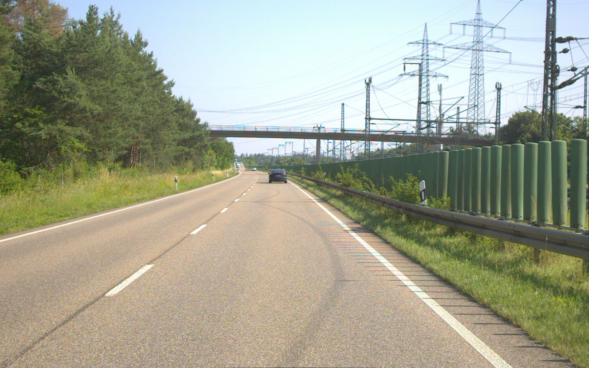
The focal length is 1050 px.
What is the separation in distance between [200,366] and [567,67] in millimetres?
42244

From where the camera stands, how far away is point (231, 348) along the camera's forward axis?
8.90 metres

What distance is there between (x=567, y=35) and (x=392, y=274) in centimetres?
3567

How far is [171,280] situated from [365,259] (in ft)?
14.8

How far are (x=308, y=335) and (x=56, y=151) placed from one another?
5273 centimetres

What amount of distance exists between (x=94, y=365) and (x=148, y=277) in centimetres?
647

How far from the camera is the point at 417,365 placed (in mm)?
8244

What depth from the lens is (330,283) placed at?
45.9 ft

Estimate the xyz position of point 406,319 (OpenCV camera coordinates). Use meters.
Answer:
(1.16, 1.41, 10.68)

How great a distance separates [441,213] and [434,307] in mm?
10452

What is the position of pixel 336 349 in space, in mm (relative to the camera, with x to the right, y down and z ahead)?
(375, 1429, 8949)

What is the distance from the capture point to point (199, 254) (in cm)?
1838

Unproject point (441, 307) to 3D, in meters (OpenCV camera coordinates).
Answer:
(1.66, 1.40, 11.64)

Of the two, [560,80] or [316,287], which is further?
[560,80]

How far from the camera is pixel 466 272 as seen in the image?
564 inches

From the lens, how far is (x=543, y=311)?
1068 centimetres

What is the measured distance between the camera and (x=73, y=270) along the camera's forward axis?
15.5m

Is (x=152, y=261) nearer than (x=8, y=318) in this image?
No

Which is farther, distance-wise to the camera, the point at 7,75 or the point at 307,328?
the point at 7,75

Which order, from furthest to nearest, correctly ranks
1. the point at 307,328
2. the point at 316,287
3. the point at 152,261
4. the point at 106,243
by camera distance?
the point at 106,243, the point at 152,261, the point at 316,287, the point at 307,328

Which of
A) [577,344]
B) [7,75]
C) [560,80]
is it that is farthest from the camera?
[560,80]

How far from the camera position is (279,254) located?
60.6 ft

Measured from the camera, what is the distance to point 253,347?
29.5 ft
